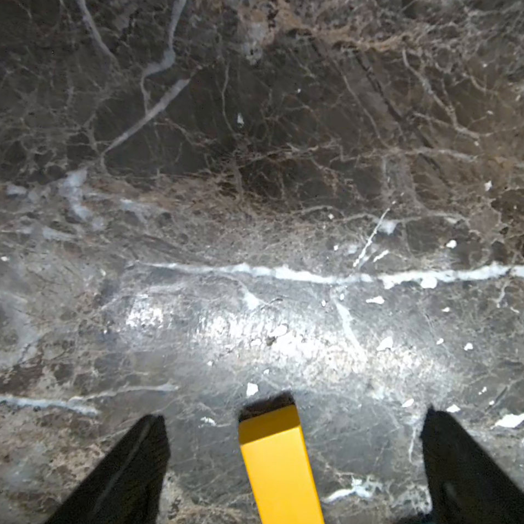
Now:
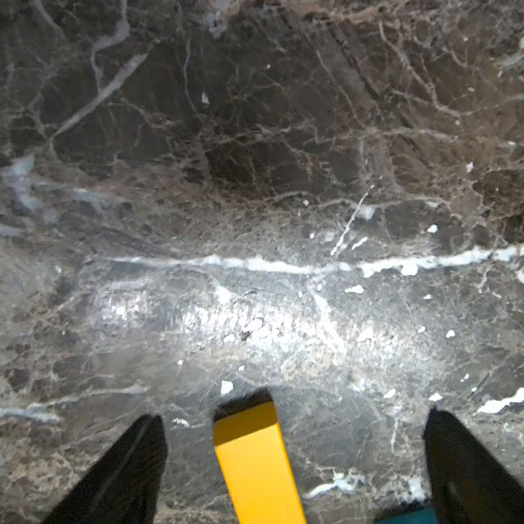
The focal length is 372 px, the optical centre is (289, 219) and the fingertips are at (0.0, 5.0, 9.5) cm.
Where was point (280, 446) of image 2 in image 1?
[302, 449]
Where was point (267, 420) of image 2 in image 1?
[289, 423]
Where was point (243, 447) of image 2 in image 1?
[266, 448]
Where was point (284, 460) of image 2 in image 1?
[305, 463]
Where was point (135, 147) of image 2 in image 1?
[176, 162]
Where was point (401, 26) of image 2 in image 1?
[423, 53]
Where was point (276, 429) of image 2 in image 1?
[298, 432]
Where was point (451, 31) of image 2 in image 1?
[470, 58]
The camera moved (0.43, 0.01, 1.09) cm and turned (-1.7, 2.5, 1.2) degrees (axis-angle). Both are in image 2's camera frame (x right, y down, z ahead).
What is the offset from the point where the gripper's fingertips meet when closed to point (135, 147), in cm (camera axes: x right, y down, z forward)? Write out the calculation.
Match in image 1: (176, 162)
Lens distortion: small
With the camera's turn undone = (176, 162) rotated by (1.7, -2.5, -1.2) degrees = (156, 152)
Disparity in x = 156 − 135 = 21 px
Pixels from centre = 156 − 289 = -133 px
Depth = (focal length × move right − pixels from centre × move ahead) / disparity = (372 × 0.43 − (-133) × 1.09) / 21 = (159.96 − (-144.97)) / 21 = 304.93 / 21 = 14.5 cm
Right of the camera ≈ -6.0 cm
Down from the camera ≈ -2.6 cm
From the fingertips = (right, down, depth) − fingertips = (-6.0, -2.6, 14.5) − (0.0, 5.0, 9.5) = (-6.0, -7.6, 5.0) cm
Between the fingers? no
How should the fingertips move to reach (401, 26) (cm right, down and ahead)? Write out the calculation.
Match in image 1: (423, 53)
Lens distortion: small
With the camera's turn undone = (423, 53) rotated by (1.7, -2.5, -1.2) degrees = (403, 39)
Disparity in y = 39 − 26 = 13 px
Pixels from centre = 39 − 219 = -180 px
Depth = (focal length × move down − pixels from centre × move ahead) / disparity = (372 × 0.01 − (-180) × 1.09) / 13 = (3.72 − (-196.2)) / 13 = 199.92 / 13 = 15.4 cm
Right of the camera ≈ 4.6 cm
Down from the camera ≈ -7.5 cm
From the fingertips = (right, down, depth) − fingertips = (4.6, -7.5, 15.4) − (0.0, 5.0, 9.5) = (4.6, -12.5, 5.9) cm
Between the fingers? no
